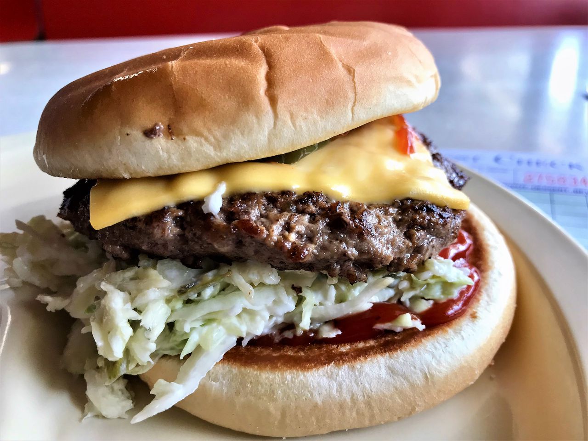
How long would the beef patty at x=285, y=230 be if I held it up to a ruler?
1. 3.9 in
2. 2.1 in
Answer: 1.
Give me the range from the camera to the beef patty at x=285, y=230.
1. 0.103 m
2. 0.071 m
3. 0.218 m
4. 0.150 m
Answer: 4.
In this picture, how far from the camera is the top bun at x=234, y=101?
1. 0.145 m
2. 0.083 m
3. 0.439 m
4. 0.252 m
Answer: 1.
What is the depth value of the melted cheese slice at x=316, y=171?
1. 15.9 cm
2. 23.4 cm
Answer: 1.
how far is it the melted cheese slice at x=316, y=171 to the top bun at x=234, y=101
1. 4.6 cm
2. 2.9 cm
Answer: 2.
